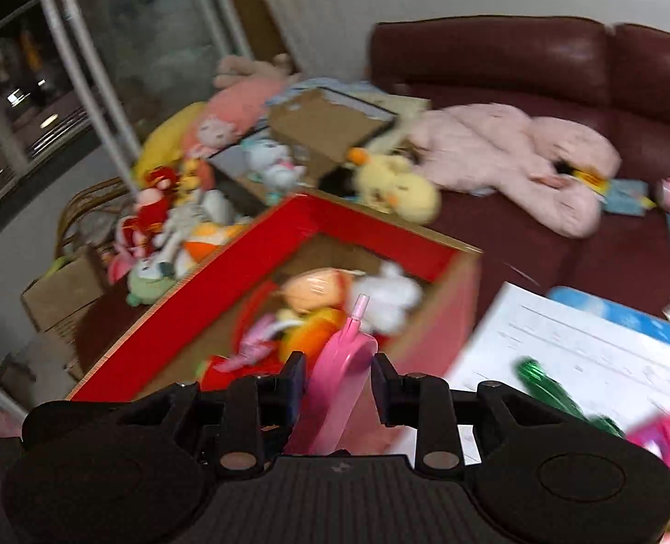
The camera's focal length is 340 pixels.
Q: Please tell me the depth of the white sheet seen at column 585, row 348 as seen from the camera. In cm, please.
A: 39.4
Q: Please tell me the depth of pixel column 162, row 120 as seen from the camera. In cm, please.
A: 135.5
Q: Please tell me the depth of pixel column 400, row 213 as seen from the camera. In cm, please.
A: 68.8
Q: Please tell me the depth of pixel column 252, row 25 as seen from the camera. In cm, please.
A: 128.6
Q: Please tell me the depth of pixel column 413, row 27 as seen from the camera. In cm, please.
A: 101.0
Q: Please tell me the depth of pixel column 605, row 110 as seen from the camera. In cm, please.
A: 66.9
